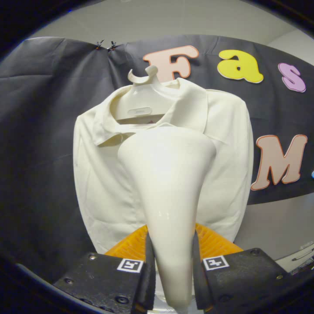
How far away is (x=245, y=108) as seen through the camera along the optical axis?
21.5cm

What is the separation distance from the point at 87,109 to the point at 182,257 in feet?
2.101

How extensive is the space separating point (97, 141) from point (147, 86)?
0.520 feet

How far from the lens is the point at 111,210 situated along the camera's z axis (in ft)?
0.902

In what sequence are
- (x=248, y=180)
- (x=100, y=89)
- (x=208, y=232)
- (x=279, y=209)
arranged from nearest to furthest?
(x=208, y=232) → (x=248, y=180) → (x=279, y=209) → (x=100, y=89)

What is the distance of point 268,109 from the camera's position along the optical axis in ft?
1.473

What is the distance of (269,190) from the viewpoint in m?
0.528

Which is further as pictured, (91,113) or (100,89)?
(100,89)

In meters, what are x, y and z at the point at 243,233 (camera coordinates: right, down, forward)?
(0.236, 0.250, 0.282)

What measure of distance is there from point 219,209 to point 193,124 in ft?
0.604

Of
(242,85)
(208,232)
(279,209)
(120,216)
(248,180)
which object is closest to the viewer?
(208,232)

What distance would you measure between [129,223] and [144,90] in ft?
1.054

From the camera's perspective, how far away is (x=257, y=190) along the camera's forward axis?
548 millimetres

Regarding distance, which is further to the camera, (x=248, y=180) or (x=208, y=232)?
(x=248, y=180)

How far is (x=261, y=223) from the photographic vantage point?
300 millimetres

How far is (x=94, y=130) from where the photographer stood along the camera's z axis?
25.8 centimetres

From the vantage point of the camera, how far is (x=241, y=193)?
0.216 meters

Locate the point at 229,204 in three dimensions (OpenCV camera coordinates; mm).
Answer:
(132, 102, 221)

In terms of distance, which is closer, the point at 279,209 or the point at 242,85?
the point at 279,209

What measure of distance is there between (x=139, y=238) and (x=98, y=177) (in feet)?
0.677

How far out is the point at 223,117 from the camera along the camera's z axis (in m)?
0.220

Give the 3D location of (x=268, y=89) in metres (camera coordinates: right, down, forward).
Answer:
(0.503, -0.377, 0.422)

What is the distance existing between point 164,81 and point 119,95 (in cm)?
38.9
